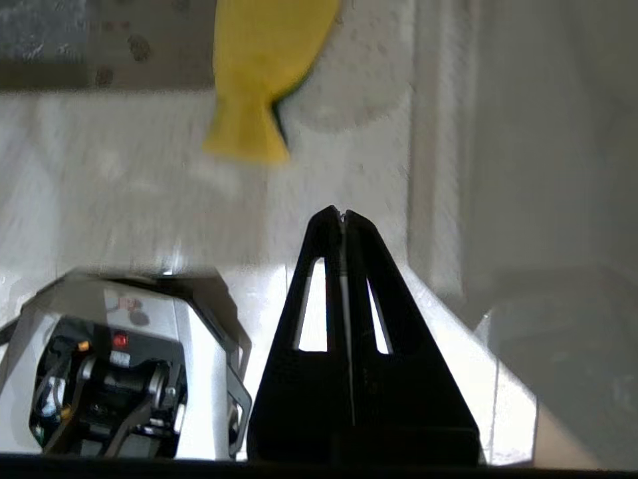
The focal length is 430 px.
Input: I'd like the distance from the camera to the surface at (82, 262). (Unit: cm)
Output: About 24.8 cm.
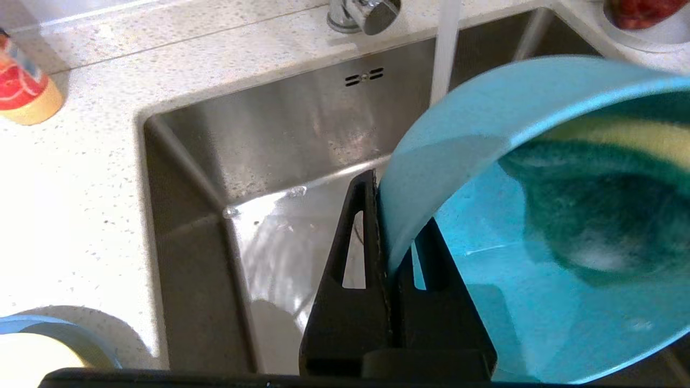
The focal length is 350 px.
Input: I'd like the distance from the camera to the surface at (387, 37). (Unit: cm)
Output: About 42.5 cm.
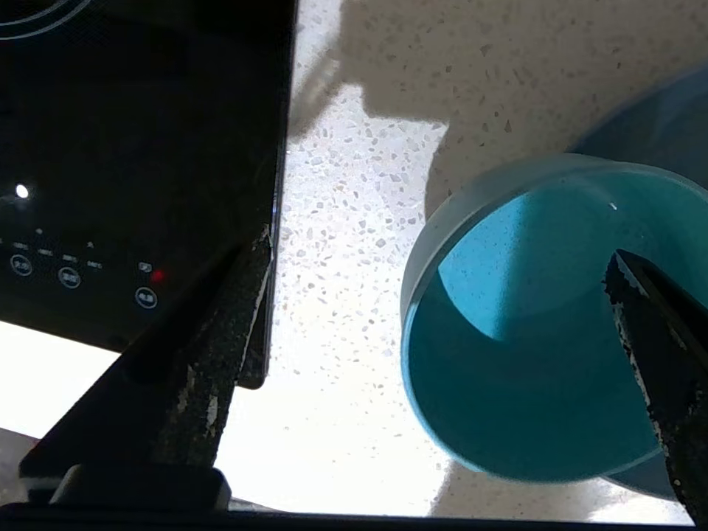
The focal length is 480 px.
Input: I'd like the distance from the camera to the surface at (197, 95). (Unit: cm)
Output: About 23.0 cm.
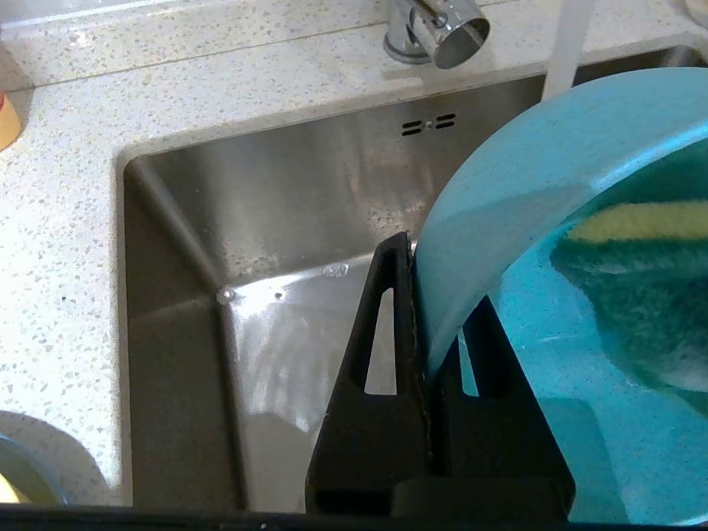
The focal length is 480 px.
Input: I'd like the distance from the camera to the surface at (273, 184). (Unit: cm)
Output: About 43.8 cm.
